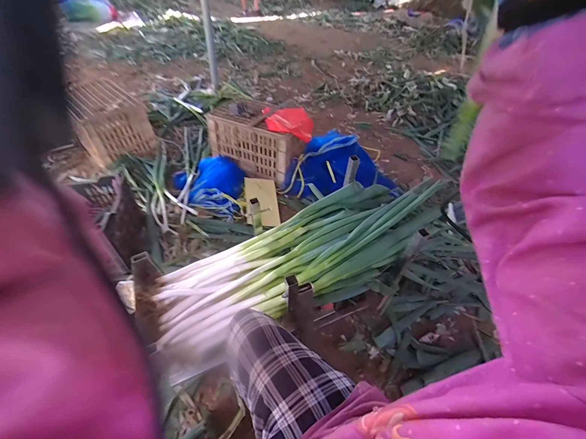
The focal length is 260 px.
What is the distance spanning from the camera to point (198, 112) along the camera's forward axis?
6.031ft

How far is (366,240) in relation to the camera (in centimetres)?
74.4

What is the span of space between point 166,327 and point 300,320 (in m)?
0.364

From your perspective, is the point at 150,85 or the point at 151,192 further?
the point at 150,85

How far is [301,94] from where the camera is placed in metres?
2.394

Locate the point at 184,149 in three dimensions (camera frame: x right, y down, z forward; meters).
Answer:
(-0.661, -0.430, 1.576)

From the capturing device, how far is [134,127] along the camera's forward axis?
4.745 ft

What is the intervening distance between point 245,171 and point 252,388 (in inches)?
47.62

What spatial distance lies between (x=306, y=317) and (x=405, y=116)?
1.934 m

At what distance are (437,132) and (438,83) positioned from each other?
2.214ft

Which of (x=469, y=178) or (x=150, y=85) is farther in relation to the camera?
(x=150, y=85)

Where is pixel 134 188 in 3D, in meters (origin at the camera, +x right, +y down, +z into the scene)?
(-0.824, -0.162, 1.347)

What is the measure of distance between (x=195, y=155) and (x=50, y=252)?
5.293ft

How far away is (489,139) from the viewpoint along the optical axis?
25.0 cm

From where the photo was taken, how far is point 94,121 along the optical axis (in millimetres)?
1290

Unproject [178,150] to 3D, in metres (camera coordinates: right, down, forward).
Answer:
(-0.708, -0.424, 1.599)

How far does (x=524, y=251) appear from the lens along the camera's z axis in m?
0.242

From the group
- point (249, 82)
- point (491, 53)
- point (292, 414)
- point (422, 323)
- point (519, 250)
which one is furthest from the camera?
point (249, 82)

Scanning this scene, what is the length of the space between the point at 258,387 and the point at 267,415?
0.045 m

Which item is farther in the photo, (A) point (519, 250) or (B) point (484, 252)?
(B) point (484, 252)

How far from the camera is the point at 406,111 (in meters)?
2.079

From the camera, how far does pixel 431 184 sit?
0.713m

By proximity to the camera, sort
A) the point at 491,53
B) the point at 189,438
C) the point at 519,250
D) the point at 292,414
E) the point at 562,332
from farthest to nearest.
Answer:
the point at 189,438 > the point at 292,414 > the point at 519,250 > the point at 491,53 > the point at 562,332
